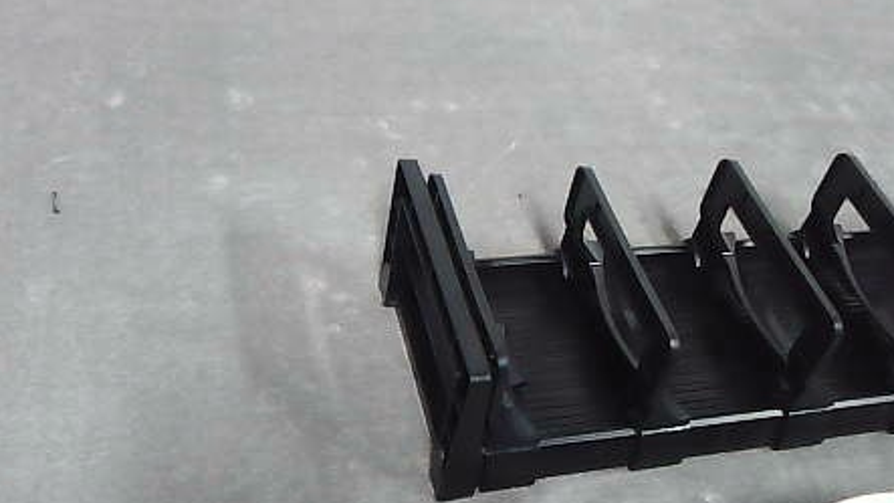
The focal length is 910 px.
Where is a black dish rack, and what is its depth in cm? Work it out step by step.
Position in the image: (598, 354)
Edge pixels: (728, 159), (734, 450)
Size in the image = √((734 - 728)² + (450 - 159)²) = 291 px
Real size ≈ 13.0 cm
Depth = focal length · real size / size in the image = 910 · 13.0 / 291 = 40.7 cm
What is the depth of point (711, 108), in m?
0.574
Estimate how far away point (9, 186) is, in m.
0.441
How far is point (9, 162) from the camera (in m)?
0.451
